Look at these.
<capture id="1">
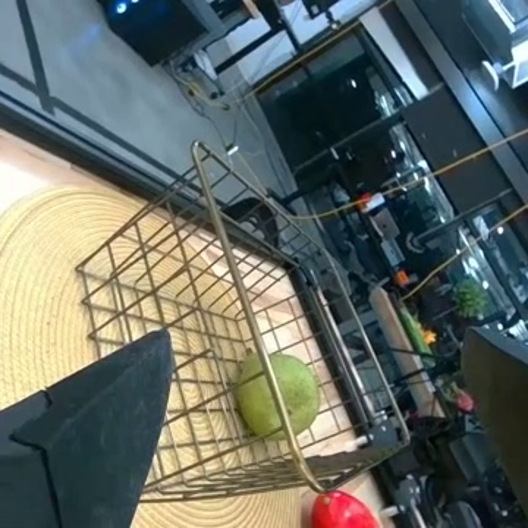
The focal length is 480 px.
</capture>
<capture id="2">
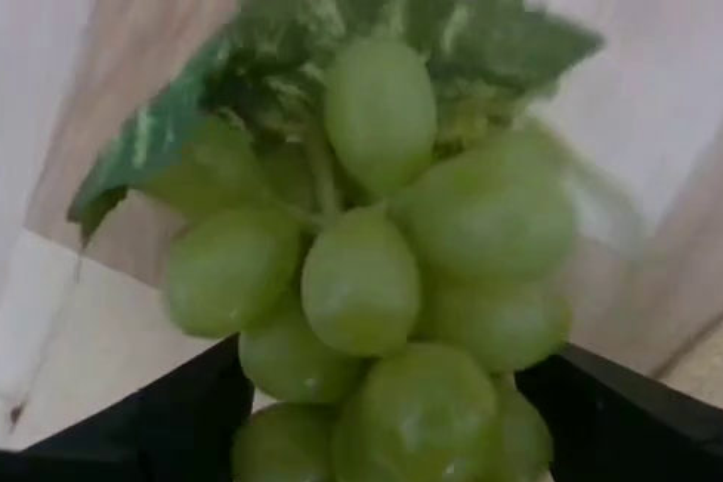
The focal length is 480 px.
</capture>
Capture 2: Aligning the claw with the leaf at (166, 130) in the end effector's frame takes 2 inches to the left and 2 inches up.
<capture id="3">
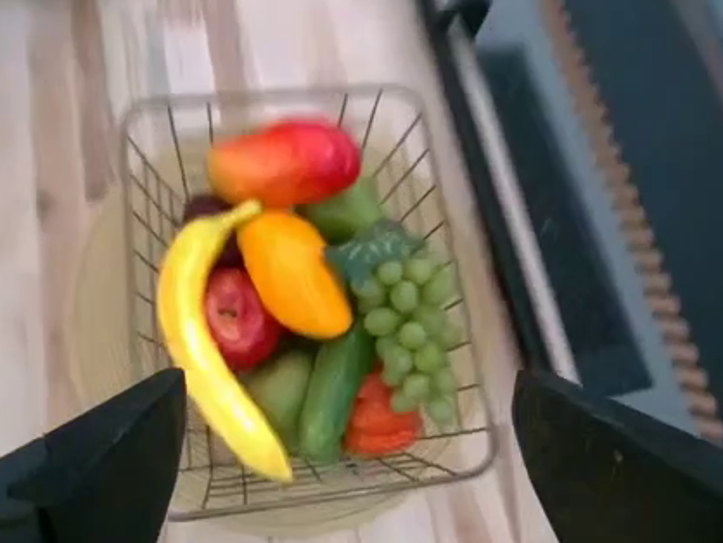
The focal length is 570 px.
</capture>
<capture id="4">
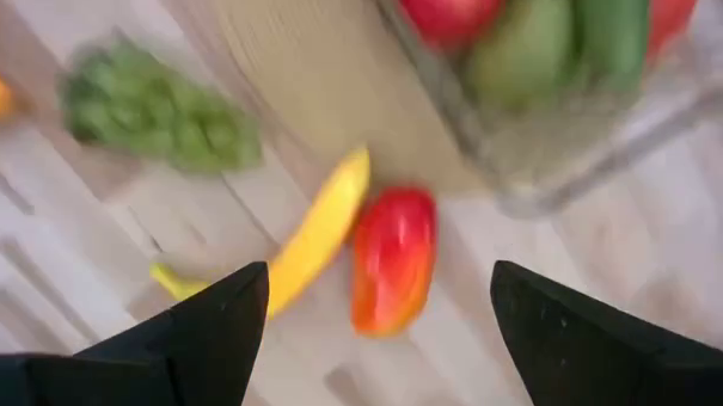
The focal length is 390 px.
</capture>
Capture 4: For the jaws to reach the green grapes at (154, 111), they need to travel 6 inches to the left, 1 inch up and 7 inches forward.
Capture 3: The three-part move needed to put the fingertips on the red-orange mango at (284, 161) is 1 inch to the left, 0 inches up and 12 inches forward.
